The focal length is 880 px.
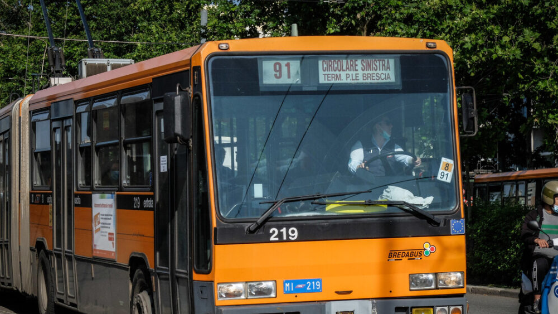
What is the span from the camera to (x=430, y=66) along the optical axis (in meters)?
7.79

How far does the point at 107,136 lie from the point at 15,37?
37.6m

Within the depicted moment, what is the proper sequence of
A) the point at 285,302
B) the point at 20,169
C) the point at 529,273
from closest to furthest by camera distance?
the point at 285,302
the point at 529,273
the point at 20,169

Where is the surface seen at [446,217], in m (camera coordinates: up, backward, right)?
(-0.50, -7.39, 1.41)

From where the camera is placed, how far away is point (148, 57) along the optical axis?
3129 centimetres

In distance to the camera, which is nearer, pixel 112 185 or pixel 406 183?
pixel 406 183

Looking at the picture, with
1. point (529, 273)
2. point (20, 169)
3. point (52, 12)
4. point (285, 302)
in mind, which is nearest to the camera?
point (285, 302)

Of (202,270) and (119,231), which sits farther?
(119,231)

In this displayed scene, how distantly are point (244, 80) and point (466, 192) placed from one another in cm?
1383

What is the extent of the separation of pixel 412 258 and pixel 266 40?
2218 mm

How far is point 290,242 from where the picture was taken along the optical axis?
7071 millimetres

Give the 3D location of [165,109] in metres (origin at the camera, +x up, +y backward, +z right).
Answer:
(0.39, -7.20, -0.93)

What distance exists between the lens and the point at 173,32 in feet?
107

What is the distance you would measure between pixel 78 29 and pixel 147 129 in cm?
3681

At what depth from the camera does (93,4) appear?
44.2 meters

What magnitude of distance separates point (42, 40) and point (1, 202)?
2879 centimetres

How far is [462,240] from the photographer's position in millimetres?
7438

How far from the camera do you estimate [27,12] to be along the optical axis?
4730 cm

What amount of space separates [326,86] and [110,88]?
3343 mm

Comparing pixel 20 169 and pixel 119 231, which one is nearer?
pixel 119 231

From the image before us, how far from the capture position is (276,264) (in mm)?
7047

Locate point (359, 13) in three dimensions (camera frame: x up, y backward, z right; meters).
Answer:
(3.47, -21.23, 1.95)

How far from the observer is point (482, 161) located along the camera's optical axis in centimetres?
4416
